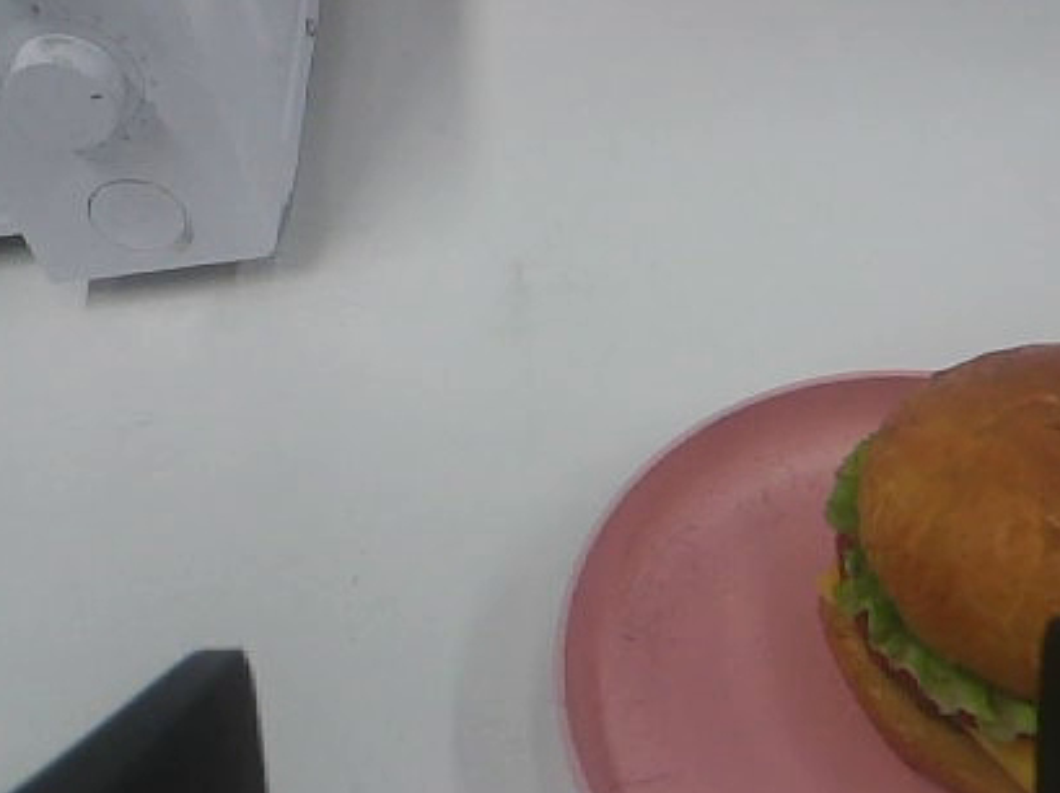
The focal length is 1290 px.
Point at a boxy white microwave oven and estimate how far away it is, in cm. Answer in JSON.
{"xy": [63, 3], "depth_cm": 43.8}
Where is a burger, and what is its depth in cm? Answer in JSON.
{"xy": [1048, 480], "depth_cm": 31.9}
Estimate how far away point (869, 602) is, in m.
0.34
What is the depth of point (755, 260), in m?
0.53
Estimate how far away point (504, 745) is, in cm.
39.1
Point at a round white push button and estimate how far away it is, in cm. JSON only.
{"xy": [138, 216], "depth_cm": 50.9}
